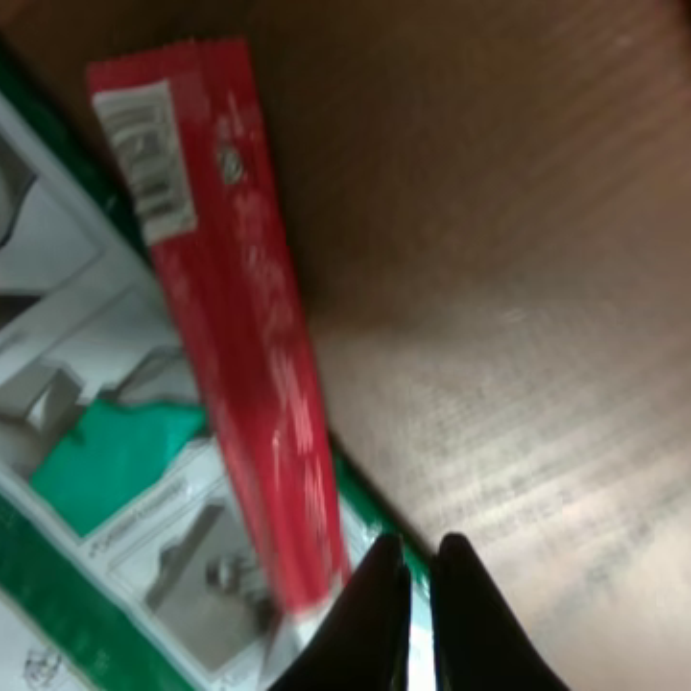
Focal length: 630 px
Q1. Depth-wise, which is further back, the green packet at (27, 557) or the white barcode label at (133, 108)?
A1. the green packet

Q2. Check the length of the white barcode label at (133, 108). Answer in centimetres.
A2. 3.0 centimeters

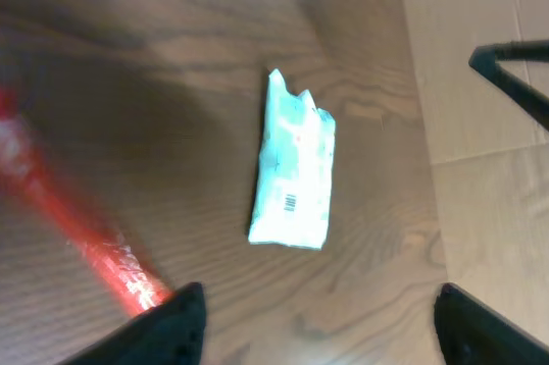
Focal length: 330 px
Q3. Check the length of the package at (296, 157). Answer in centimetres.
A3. 13.2 centimeters

